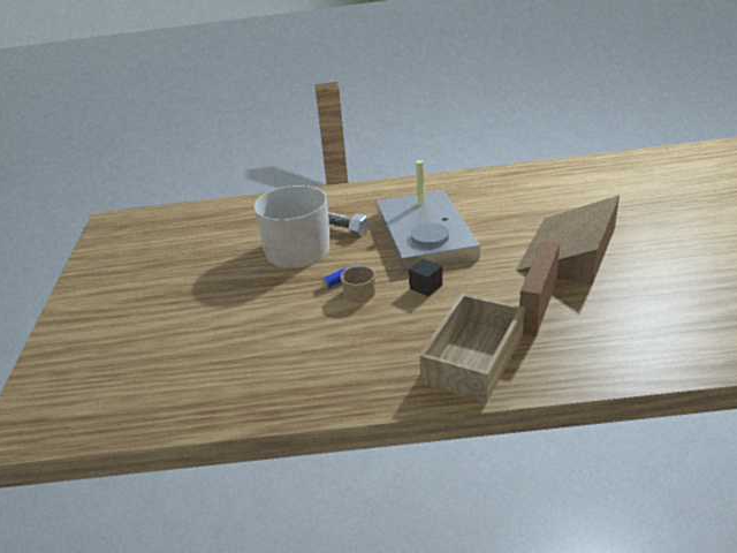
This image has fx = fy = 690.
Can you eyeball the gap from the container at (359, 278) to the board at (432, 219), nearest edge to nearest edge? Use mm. ~45 mm
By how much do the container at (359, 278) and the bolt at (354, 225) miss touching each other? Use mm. ~103 mm
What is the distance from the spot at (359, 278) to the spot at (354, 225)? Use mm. ~112 mm
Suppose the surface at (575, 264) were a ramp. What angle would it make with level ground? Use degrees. ~90°
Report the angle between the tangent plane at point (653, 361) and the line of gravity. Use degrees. ~90°
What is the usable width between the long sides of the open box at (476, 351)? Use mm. ~58 mm
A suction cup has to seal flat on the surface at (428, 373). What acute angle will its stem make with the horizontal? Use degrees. ~0°
